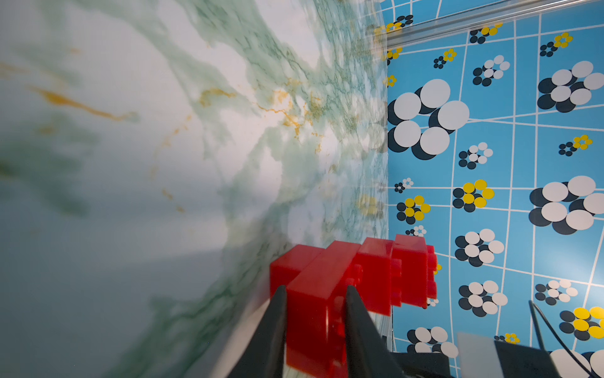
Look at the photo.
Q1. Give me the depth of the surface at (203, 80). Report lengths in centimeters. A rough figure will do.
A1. approximately 7 cm

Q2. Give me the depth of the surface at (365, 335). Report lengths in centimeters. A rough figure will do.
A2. approximately 7 cm

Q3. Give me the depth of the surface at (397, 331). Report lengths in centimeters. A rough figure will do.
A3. approximately 69 cm

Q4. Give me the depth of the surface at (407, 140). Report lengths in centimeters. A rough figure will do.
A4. approximately 65 cm

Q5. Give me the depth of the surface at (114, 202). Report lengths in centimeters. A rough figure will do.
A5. approximately 5 cm

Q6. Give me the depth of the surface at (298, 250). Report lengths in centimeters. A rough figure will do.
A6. approximately 13 cm

